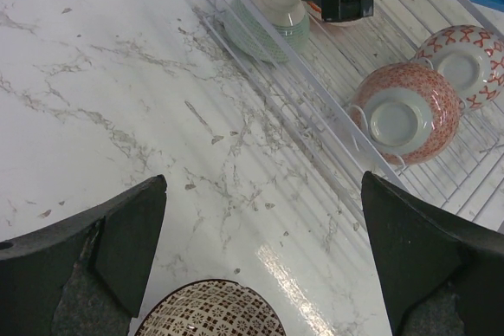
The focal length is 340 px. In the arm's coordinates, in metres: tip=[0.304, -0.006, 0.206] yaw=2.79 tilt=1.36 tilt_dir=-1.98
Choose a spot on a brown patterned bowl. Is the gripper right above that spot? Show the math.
Brown patterned bowl: at (210, 313)
Spot straight below the gripper: (209, 254)
Gap right in the image ≈ 0.004 m
Gap up in the image ≈ -0.051 m
Image right, in the arm's axes = (cos(yaw), sin(yaw)) = (cos(2.79), sin(2.79)) = (-0.939, 0.344)
Image up, in the arm's axes = (-sin(yaw), cos(yaw)) = (-0.344, -0.939)
Move = gap right · image right + gap up · image up = 0.004 · (-0.939, 0.344) + (-0.051) · (-0.344, -0.939) = (0.014, 0.049) m
Target = tip + move = (0.304, -0.006) + (0.014, 0.049) = (0.318, 0.043) m
Length of the move = √(0.014² + 0.049²) = 0.051 m
Lined up (within 0.02 m)? 0.051 ≥ 0.02, so no
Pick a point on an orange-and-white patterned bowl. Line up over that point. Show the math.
Orange-and-white patterned bowl: at (468, 54)
Spot straight below the gripper: (209, 254)
Gap right in the image ≈ 0.281 m
Gap up in the image ≈ 0.226 m
Image right, in the arm's axes = (cos(yaw), sin(yaw)) = (cos(2.79), sin(2.79)) = (-0.939, 0.344)
Image up, in the arm's axes = (-sin(yaw), cos(yaw)) = (-0.344, -0.939)
Move = gap right · image right + gap up · image up = 0.281 · (-0.939, 0.344) + 0.226 · (-0.344, -0.939) = (-0.342, -0.116) m
Target = tip + move = (0.304, -0.006) + (-0.342, -0.116) = (-0.038, -0.122) m
Length of the move = √((-0.342)² + (-0.116)²) = 0.361 m
Lined up already (within 0.02 m)? 0.361 ≥ 0.02, so no
